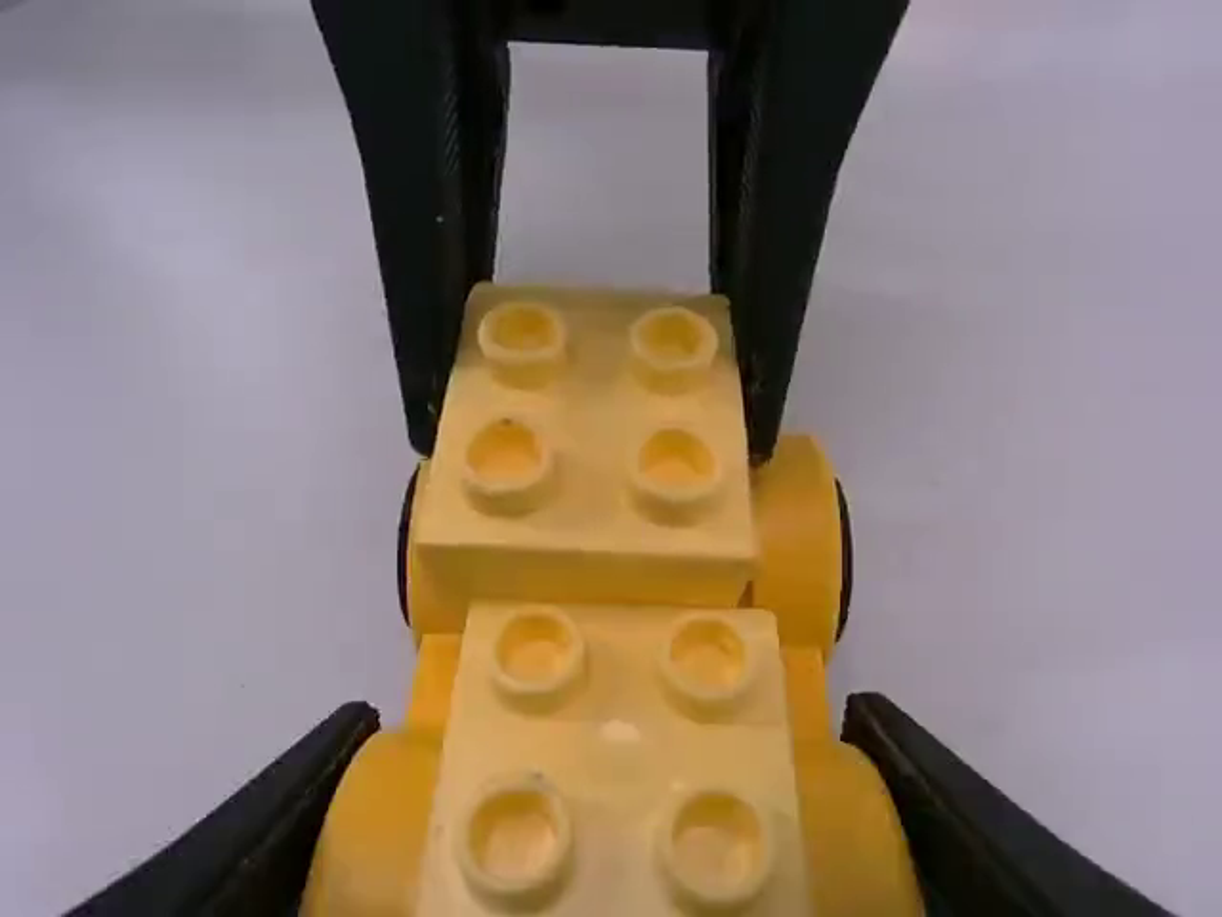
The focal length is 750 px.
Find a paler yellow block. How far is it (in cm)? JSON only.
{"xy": [617, 778], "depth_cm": 6.5}
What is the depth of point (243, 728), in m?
0.110
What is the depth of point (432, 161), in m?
0.077
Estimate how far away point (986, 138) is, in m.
0.236
